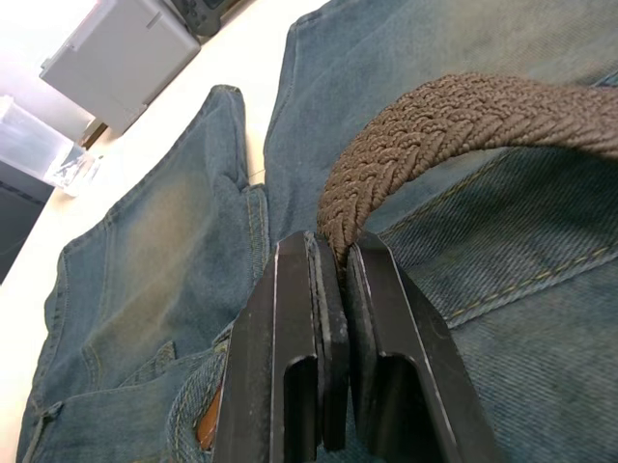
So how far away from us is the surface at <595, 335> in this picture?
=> I'd say 3.3 inches.
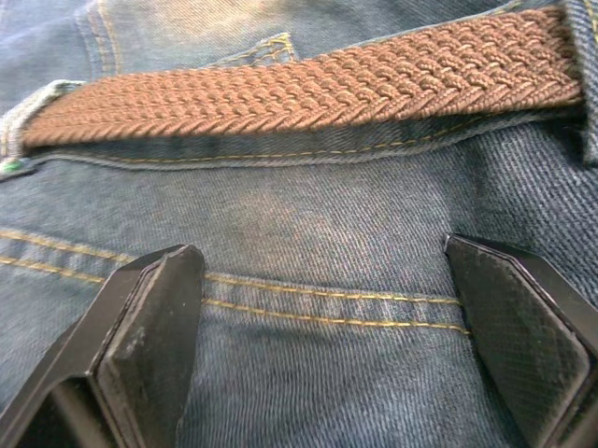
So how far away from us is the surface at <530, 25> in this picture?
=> I'd say 3.3 inches.
